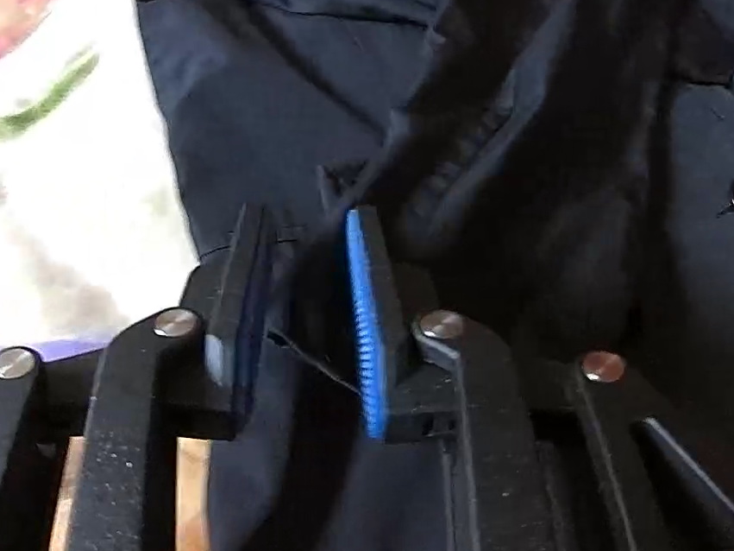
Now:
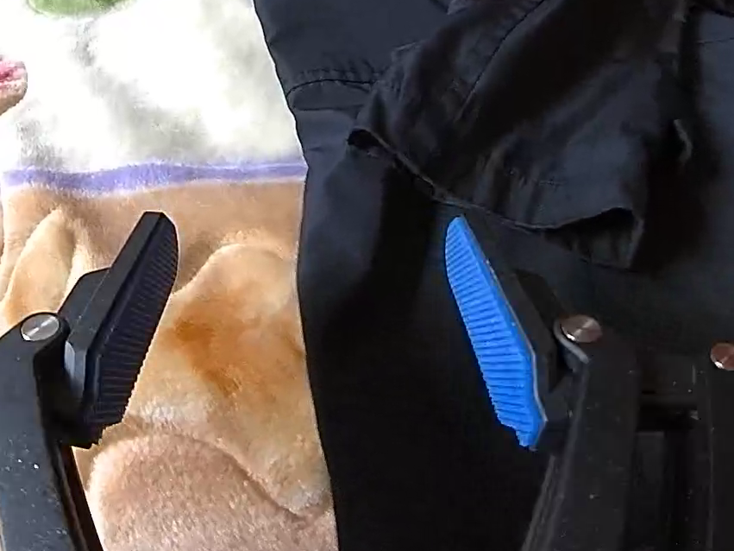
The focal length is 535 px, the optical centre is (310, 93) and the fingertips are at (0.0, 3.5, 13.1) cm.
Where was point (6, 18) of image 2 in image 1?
out of view
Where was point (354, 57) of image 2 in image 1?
[273, 207]
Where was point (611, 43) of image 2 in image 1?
[573, 166]
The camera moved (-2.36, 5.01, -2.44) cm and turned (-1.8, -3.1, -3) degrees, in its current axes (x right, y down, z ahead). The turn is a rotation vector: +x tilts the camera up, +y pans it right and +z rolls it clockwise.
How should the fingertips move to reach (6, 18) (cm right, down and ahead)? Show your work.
Same point in image 1: out of view, so can't triangulate
Estimated depth ≈ 26.1 cm
Right of the camera ≈ -16.9 cm
Down from the camera ≈ -4.2 cm
From the fingertips = (right, down, depth) − fingertips = (-16.9, -4.2, 26.1) − (0.0, 3.5, 13.1) = (-16.9, -7.7, 13.0) cm
If I closed now, would that point be between the fingertips? no
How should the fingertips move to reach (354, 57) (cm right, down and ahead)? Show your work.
Same point in image 1: (273, 207)
Lens distortion: small
With the camera's turn undone = (273, 207) rotated by (1.8, 3.1, 3) degrees = (297, 188)
Disparity in y = 188 − 57 = 131 px
Pixels from centre = 188 − 93 = 95 px
Depth = (focal length × move down − pixels from centre × move ahead) ÷ disparity = (535 × 5.01 − 95 × (-2.44)) ÷ 131 = (2680.35 − (-231.8)) ÷ 131 = 2912.15 ÷ 131 = 22.2 cm
Right of the camera = (x − centre x) × depth ÷ focal length = (354 − 310) × 22.2 ÷ 535 = 1.8 cm
Down from the camera = (y − centre y) × depth ÷ focal length = (57 − 93) × 22.2 ÷ 535 = -1.5 cm
From the fingertips = (right, down, depth) − fingertips = (1.8, -1.5, 22.2) − (0.0, 3.5, 13.1) = (1.8, -5.0, 9.1) cm
If I closed now, would that point be between the fingertips? no
